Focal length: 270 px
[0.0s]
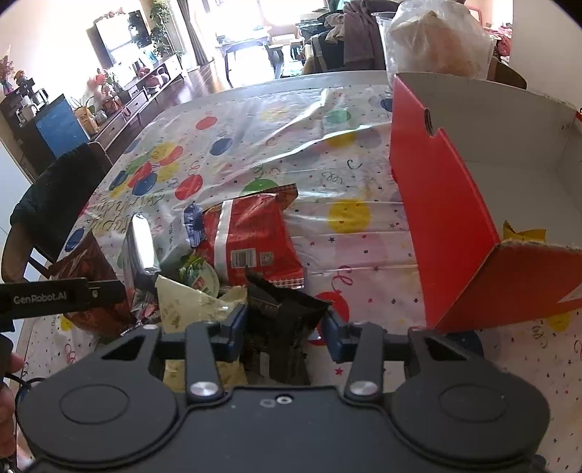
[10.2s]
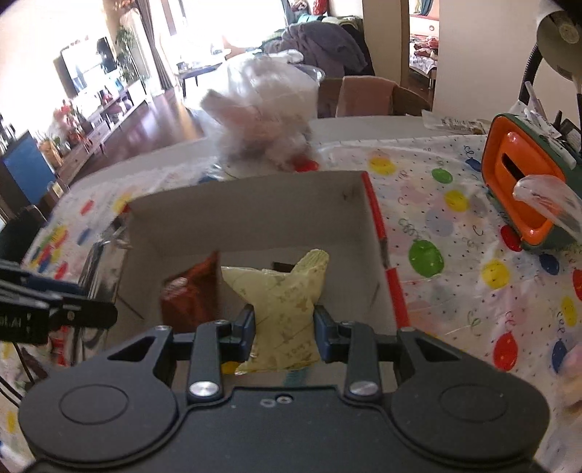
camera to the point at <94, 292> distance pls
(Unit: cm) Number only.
14.0

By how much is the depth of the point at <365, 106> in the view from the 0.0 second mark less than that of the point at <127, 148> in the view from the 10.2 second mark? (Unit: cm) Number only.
226.3

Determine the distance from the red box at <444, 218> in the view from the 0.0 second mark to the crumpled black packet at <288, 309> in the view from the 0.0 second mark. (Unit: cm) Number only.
10.5

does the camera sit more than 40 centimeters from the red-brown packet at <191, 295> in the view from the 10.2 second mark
no

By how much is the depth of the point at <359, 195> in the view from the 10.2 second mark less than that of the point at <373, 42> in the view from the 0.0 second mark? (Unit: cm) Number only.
102.4

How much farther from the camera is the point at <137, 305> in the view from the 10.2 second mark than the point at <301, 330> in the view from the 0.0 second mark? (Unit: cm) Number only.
16.0

